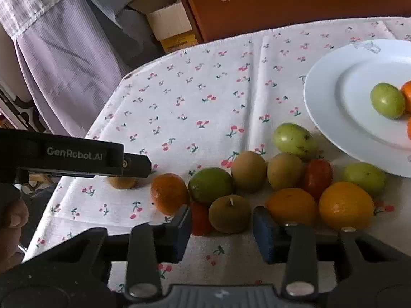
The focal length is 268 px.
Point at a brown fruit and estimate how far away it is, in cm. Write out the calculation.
Position in the image: (229, 213)
Edges: (230, 195), (230, 234)
Size in pixels = 234 - 195 = 39 px
Physical size: about 2.6 cm
Depth = focal length * physical size / size in pixels = 268 * 2.6 / 39 = 17.9 cm
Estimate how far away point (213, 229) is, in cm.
18.3
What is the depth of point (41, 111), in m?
0.61
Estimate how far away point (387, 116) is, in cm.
18.8
